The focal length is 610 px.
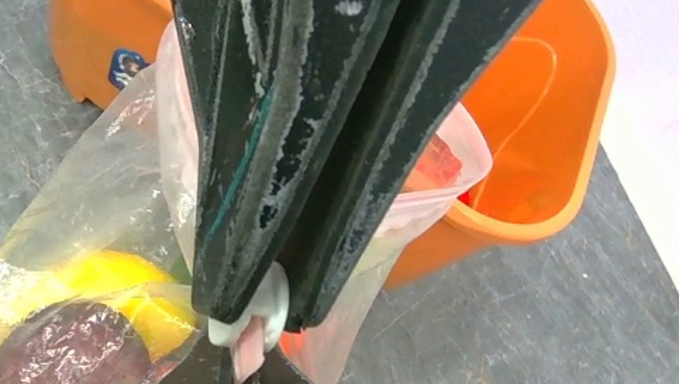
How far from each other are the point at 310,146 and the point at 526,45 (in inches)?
19.93

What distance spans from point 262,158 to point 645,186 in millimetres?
737

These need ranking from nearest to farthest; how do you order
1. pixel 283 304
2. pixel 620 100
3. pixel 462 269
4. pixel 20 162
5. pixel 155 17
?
pixel 283 304 < pixel 155 17 < pixel 20 162 < pixel 462 269 < pixel 620 100

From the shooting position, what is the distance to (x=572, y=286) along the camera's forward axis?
2.017 feet

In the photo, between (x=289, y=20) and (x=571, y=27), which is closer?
(x=289, y=20)

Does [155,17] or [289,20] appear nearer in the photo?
[289,20]

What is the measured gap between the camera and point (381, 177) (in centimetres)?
8.3

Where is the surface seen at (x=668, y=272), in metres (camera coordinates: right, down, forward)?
(0.343, 0.087, 0.697)

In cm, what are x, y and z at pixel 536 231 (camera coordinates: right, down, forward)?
(10.8, 2.3, 36.1)

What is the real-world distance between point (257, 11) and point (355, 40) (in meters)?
0.020

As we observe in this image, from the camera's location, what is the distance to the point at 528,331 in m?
0.560

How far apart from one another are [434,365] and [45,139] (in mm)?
346

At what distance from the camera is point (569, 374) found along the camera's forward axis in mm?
560

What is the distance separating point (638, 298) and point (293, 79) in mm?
664

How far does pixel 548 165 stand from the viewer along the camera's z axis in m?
0.453

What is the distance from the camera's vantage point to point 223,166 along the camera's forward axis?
0.300 ft

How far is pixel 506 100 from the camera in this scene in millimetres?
561

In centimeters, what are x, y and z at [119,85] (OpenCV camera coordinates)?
(-14.6, -7.1, 39.2)

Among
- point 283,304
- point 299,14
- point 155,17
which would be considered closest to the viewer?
point 299,14

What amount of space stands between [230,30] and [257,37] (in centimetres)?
1.1

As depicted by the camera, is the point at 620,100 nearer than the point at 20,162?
No

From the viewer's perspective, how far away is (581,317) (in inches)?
23.66

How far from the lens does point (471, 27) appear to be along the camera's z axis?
2.93 inches
